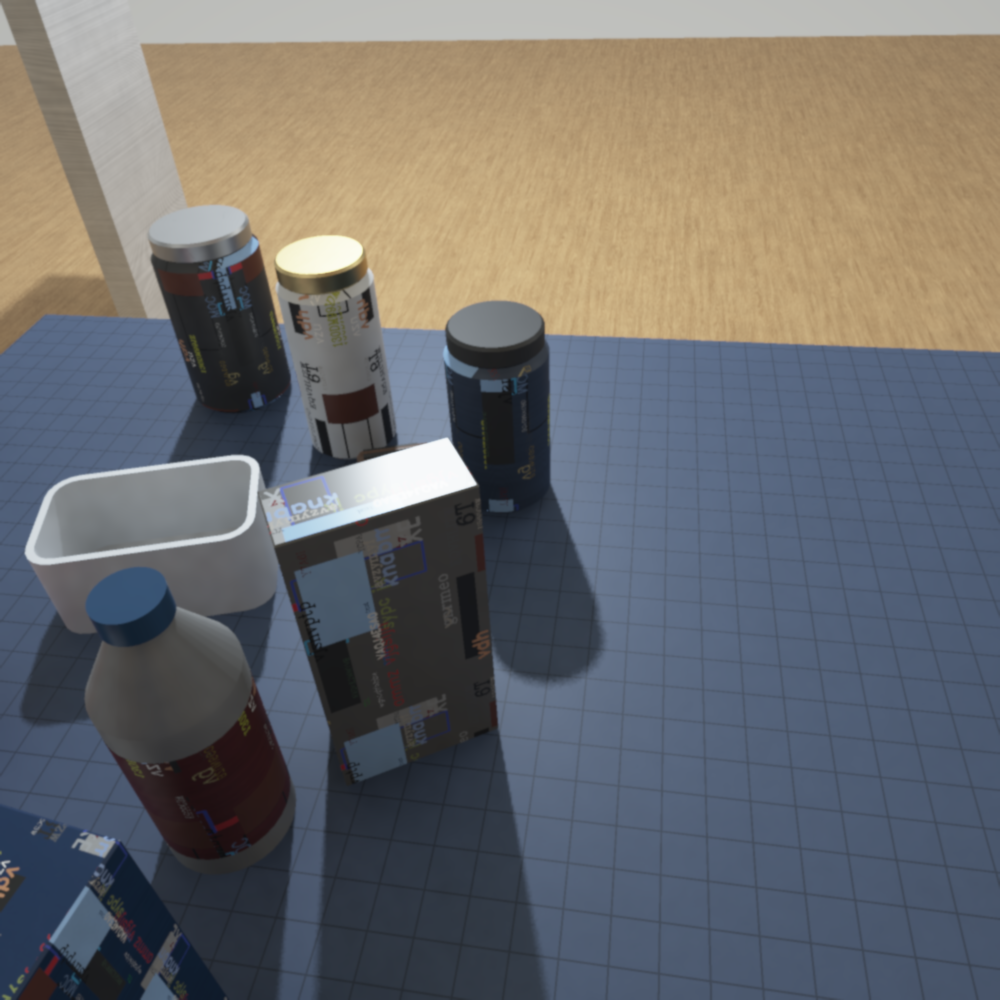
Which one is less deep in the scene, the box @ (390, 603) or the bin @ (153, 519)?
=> box
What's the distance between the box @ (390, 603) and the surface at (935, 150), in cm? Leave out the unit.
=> 326.0
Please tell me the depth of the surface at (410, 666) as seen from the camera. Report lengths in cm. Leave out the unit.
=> 40.4
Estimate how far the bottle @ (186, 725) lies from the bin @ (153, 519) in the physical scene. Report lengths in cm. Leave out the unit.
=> 27.3
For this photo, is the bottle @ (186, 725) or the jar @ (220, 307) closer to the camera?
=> bottle
